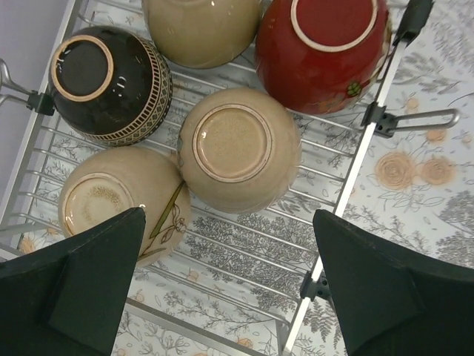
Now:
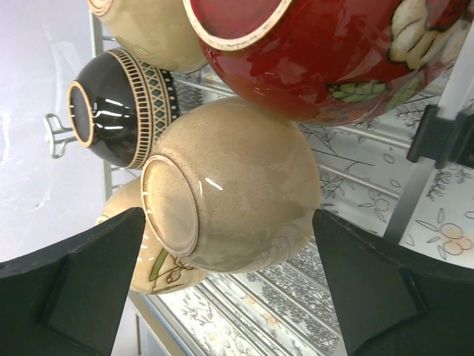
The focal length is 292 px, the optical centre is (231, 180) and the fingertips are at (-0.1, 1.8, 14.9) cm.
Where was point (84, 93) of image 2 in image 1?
[106, 51]
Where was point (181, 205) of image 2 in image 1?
[244, 142]
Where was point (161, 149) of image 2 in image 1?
[233, 102]
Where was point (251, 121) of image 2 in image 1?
[274, 102]
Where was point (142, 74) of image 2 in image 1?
[156, 56]
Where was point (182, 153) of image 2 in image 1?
[253, 105]
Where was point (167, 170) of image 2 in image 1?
[235, 116]
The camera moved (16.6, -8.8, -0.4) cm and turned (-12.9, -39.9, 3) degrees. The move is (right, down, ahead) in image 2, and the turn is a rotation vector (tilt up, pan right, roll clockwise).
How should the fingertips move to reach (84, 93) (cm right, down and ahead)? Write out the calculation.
Match in image 1: (106, 51)
Lens distortion: small
Corrected for the turn = (106, 51) rotated by (12.9, 39.9, -3) degrees = (308, -28)
Disparity in x = 308 - 84 = 224 px
Pixels from centre = 308 - 231 = 77 px
Depth = (focal length * move right - pixels from centre * move ahead) / disparity = (292 * 16.6 - 77 * (-0.4)) / 224 = (4847.2 - (-30.8)) / 224 = 4878 / 224 = 21.8 cm
Right of the camera: about -11.1 cm
Down from the camera: about -6.6 cm
From the fingertips = (right, down, depth) - fingertips = (-11.1, -6.6, 21.8) - (-0.1, 1.8, 14.9) = (-11.0, -8.4, 6.9) cm
Would closing now pinch that exact spot? no
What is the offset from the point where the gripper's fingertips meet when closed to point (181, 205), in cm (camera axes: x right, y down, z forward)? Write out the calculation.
Match in image 1: (244, 142)
Lens distortion: small
Corrected for the turn = (244, 142) rotated by (12.9, 39.9, -3) degrees = (505, 33)
Disparity in x = 505 - 181 = 324 px
Pixels from centre = 505 - 231 = 274 px
Depth = (focal length * move right - pixels from centre * move ahead) / disparity = (292 * 16.6 - 274 * (-0.4)) / 324 = (4847.2 - (-109.6)) / 324 = 4956.8 / 324 = 15.3 cm
Right of the camera = (x - centre x) * depth / focal length = (181 - 231) * 15.3 / 292 = -2.6 cm
Down from the camera = (y - centre y) * depth / focal length = (205 - 180) * 15.3 / 292 = 1.3 cm
From the fingertips = (right, down, depth) - fingertips = (-2.6, 1.3, 15.3) - (-0.1, 1.8, 14.9) = (-2.5, -0.5, 0.4) cm
Would closing now pinch that exact spot? maybe
